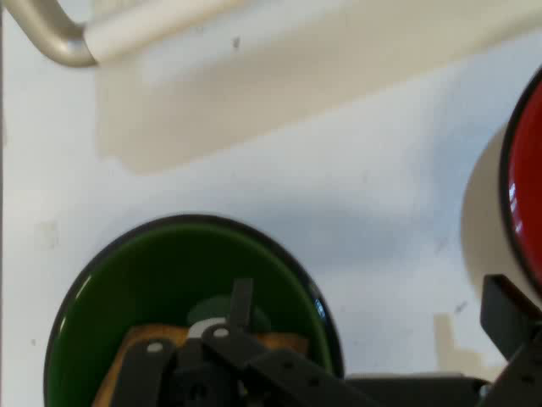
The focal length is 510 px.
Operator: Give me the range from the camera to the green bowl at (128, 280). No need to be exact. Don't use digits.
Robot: eleven inches
